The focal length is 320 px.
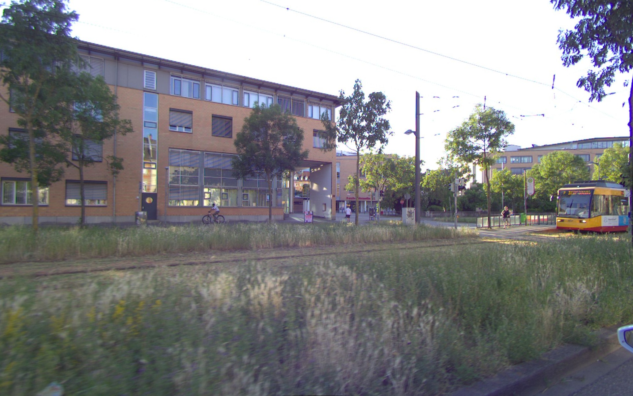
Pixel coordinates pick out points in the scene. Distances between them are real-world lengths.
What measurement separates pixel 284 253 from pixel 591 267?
300 inches

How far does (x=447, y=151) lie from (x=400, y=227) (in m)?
10.5

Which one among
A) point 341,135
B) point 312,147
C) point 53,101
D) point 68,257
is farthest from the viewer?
point 312,147

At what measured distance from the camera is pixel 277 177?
2953cm

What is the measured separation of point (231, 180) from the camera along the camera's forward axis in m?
32.5

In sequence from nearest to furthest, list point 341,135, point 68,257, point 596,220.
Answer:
1. point 68,257
2. point 341,135
3. point 596,220

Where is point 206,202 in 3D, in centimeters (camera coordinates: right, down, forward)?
(-1088, 15, 3150)

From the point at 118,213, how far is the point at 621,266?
102 feet

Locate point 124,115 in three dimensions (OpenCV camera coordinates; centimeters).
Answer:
(-1657, -697, 2763)

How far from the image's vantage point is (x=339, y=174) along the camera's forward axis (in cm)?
7960

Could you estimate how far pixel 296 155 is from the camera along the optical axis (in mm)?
26891

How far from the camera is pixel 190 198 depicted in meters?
30.3

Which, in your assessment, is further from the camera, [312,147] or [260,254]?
[312,147]

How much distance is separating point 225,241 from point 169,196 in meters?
20.9

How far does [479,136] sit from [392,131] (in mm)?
9219

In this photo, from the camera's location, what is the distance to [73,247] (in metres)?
9.47

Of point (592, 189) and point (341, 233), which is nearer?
point (341, 233)

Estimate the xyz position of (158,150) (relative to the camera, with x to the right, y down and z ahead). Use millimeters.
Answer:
(-14352, -4262, 28977)

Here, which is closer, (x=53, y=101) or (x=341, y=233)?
(x=53, y=101)

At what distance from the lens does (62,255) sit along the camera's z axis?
9.09 metres

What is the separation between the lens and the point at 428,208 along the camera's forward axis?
54.4 m

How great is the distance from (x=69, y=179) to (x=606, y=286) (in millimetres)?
31992

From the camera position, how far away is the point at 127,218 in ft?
90.8
